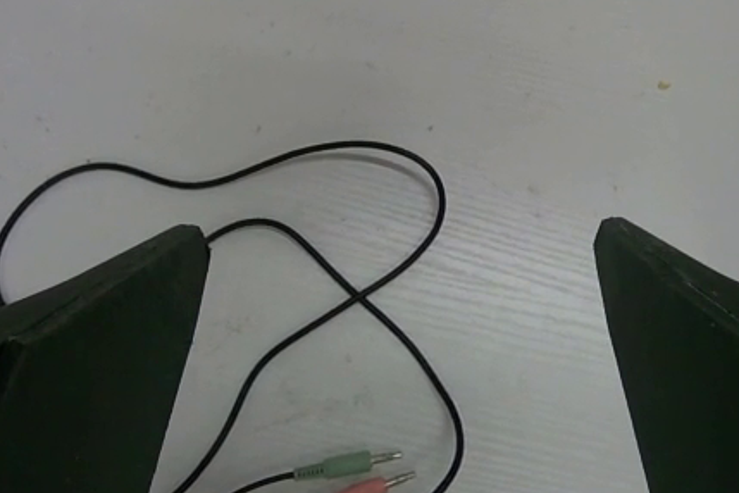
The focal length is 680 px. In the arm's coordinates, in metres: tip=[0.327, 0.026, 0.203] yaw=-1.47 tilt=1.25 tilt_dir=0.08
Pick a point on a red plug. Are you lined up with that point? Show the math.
Red plug: pixel (369, 492)
Going straight down, the gripper lands at: (391, 330)
Error right in the image ≈ -0.010 m
Error up in the image ≈ -0.068 m
Image right, in the arm's axes = (cos(yaw), sin(yaw)) = (cos(-1.47), sin(-1.47)) = (0.101, -0.995)
Image up, in the arm's axes = (-sin(yaw), cos(yaw)) = (0.995, 0.101)
Move = error right × image right + error up × image up = -0.010 × (0.101, -0.995) + (-0.068) × (0.995, 0.101) = (-0.069, 0.003) m
Target = tip + move = (0.327, 0.026) + (-0.069, 0.003) = (0.258, 0.029) m
Length of the move = √((-0.069)² + 0.003²) = 0.069 m
Lined up (within 0.02 m)? 0.069 ≥ 0.02, so no
